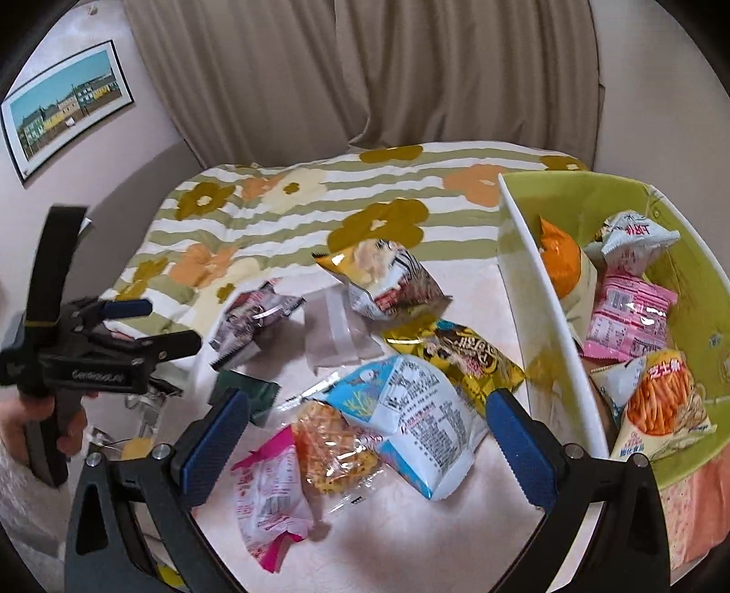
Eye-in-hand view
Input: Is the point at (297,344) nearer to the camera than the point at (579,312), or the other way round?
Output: the point at (579,312)
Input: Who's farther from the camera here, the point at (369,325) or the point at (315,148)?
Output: the point at (315,148)
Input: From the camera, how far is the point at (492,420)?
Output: 4.0 inches
